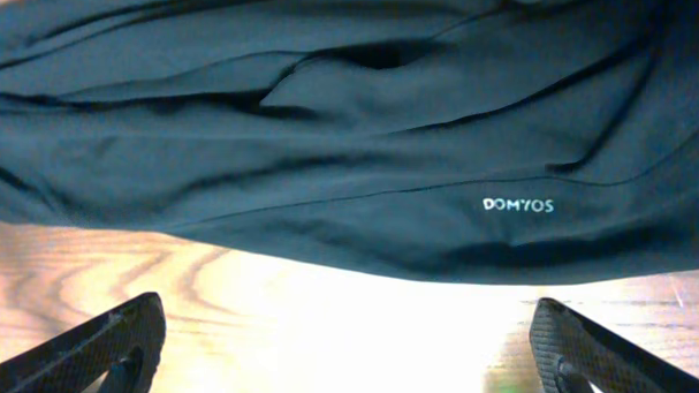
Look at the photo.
Along the approach direction, how far must the gripper still advance to reach the dark fabric at (317, 122)? Answer in inches. 6.7
How big is the sideways gap from the hand to the dark fabric at (317, 122), and which way? Answer in inches. Count right as positive. -0.8
